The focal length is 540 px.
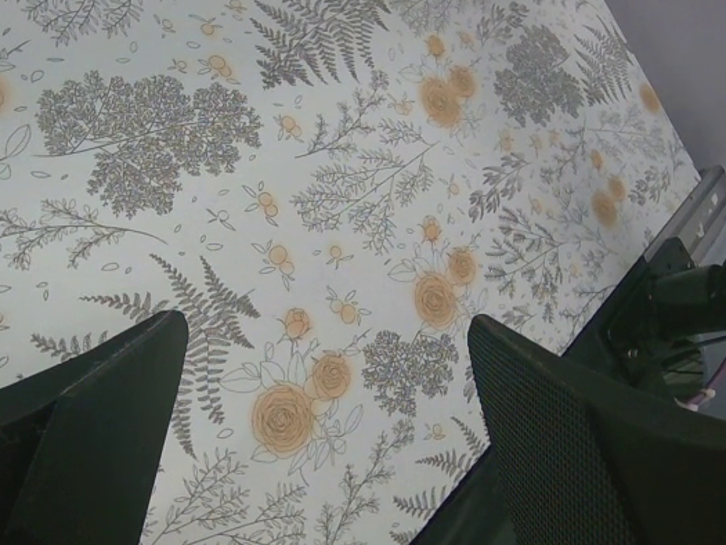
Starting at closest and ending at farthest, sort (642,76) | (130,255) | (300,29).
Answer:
(130,255) < (300,29) < (642,76)

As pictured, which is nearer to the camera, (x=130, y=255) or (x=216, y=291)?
(x=130, y=255)

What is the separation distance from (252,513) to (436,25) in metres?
0.414

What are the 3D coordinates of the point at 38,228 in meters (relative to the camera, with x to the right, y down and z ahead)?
(-0.165, -0.022, 0.262)

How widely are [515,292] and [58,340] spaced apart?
1.109ft

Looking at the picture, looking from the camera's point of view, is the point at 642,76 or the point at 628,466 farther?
the point at 642,76

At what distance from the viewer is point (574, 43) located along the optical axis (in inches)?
23.91

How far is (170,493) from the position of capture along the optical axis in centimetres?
27.1

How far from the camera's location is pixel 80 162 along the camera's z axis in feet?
0.922

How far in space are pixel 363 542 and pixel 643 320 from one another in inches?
14.23

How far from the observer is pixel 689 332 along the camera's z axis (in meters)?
0.534

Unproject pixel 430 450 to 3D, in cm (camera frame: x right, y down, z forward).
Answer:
(4.5, 11.9, 37.0)

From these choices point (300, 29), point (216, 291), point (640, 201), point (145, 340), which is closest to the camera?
point (145, 340)

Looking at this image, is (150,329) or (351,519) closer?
(150,329)

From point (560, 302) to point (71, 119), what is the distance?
0.403 meters

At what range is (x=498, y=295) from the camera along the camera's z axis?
44.2cm

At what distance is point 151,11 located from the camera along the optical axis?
1.064 ft

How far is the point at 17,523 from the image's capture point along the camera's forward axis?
69mm

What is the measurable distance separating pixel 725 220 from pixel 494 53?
16.30 inches

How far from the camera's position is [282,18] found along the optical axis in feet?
1.252

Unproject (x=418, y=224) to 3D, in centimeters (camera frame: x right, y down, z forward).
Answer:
(4.1, -3.6, 41.1)

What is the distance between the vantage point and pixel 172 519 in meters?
0.269
